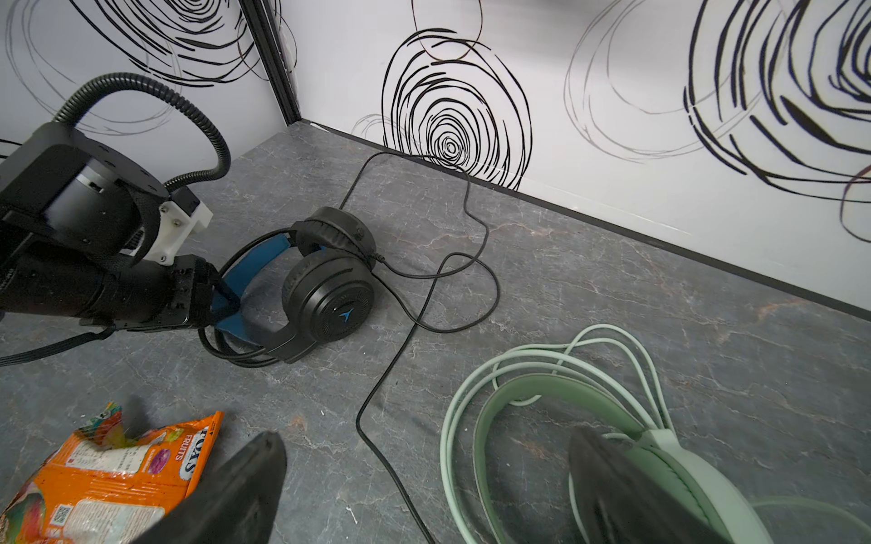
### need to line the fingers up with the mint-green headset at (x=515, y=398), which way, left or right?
Right

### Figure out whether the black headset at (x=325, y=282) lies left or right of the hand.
Left

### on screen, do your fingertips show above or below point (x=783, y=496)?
Above

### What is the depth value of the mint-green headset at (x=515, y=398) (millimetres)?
297 millimeters

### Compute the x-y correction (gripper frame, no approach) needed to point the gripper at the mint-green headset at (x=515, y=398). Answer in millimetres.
Right: 90 millimeters, then down: 151 millimeters

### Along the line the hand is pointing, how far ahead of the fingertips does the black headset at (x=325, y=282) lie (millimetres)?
210 millimeters

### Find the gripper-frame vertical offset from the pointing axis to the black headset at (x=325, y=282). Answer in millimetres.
Down: 61 millimeters

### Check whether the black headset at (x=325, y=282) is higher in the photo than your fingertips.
Yes

